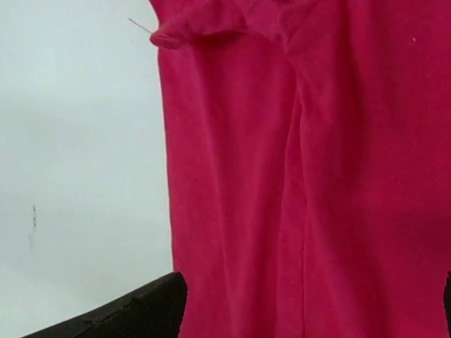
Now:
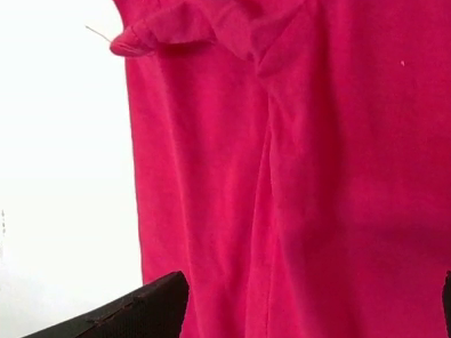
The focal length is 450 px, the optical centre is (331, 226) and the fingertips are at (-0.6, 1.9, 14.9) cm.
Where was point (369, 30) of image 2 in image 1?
[385, 11]
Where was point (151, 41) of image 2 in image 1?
[187, 32]
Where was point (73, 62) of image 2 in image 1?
[109, 59]
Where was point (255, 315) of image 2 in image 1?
[283, 290]
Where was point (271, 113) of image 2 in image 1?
[299, 90]
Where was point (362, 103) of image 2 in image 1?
[379, 79]
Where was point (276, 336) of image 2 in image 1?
[304, 309]
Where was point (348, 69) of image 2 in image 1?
[367, 47]
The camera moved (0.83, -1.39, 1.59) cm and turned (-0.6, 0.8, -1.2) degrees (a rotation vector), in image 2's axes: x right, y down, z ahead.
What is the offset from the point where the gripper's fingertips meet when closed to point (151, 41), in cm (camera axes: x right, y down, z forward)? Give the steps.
In image 1: (187, 32)
Lens distortion: small
Without the rotation = (187, 32) rotated by (0.6, -0.8, 1.2) degrees = (184, 22)
Parallax in x = 184 - 151 = 33 px
Pixels from centre = 184 - 331 = -147 px
Depth = (focal length × move right - pixels from centre × move ahead) / parallax = (450 × 0.83 - (-147) × 1.59) / 33 = (373.5 - (-233.73)) / 33 = 607.23 / 33 = 18.4 cm
Right of the camera = (x - centre x) × depth / focal length = (151 - 331) × 18.4 / 450 = -7.4 cm
Down from the camera = (y - centre y) × depth / focal length = (41 - 226) × 18.4 / 450 = -7.6 cm
From the fingertips = (right, down, depth) - fingertips = (-7.4, -7.6, 18.4) - (-0.6, 1.9, 14.9) = (-6.8, -9.5, 3.5) cm
Between the fingers? no
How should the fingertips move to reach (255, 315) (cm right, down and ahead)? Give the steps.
In image 1: (283, 290)
Lens distortion: small
Without the rotation = (283, 290) rotated by (0.6, -0.8, 1.2) degrees = (275, 284)
Parallax in y = 284 - 315 = -31 px
Pixels from centre = 284 - 226 = 58 px
Depth = (focal length × move down - pixels from centre × move ahead) / parallax = (450 × (-1.39) - 58 × 1.59) / (-31) = (-625.5 - 92.22) / (-31) = -717.72 / (-31) = 23.2 cm
Right of the camera = (x - centre x) × depth / focal length = (255 - 331) × 23.2 / 450 = -3.9 cm
Down from the camera = (y - centre y) × depth / focal length = (315 - 226) × 23.2 / 450 = 4.6 cm
From the fingertips = (right, down, depth) - fingertips = (-3.9, 4.6, 23.2) - (-0.6, 1.9, 14.9) = (-3.3, 2.7, 8.3) cm
Between the fingers? no
